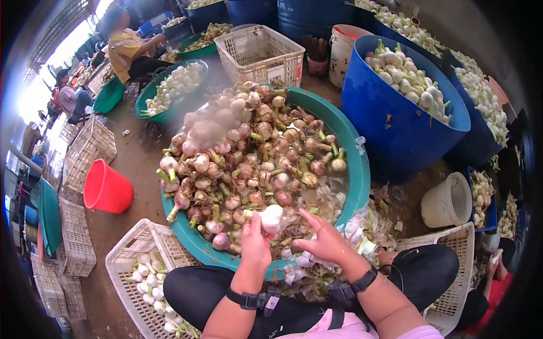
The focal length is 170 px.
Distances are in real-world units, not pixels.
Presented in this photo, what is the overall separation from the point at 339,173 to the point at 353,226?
22.8 cm

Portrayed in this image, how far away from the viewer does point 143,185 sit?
800mm

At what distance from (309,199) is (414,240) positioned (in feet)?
1.67

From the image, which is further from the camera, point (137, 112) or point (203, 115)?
point (137, 112)

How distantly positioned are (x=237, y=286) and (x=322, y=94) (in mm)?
1051

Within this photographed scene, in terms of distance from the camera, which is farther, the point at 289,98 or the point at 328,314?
the point at 289,98

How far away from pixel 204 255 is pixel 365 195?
538mm

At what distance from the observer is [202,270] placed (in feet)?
1.10

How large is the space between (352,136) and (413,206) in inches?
20.94

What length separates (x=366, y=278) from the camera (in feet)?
0.81

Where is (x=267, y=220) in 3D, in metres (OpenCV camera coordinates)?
(-0.002, 0.098, 0.338)

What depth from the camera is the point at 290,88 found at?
699 mm

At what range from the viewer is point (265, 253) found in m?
0.33

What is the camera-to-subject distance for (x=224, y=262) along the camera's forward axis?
458 millimetres

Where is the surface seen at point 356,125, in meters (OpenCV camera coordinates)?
(0.372, -0.193, 0.648)

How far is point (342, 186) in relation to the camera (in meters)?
0.59

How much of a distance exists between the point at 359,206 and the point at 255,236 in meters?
0.35

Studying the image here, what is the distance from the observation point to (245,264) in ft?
0.97

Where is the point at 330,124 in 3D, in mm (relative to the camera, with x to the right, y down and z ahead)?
(249, -191, 655)

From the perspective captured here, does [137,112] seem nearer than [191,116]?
No

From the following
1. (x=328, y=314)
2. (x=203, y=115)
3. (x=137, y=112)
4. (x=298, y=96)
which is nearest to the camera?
(x=328, y=314)

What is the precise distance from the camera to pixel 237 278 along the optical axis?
11.07 inches

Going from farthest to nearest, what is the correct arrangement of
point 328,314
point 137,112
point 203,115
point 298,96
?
point 137,112, point 298,96, point 203,115, point 328,314
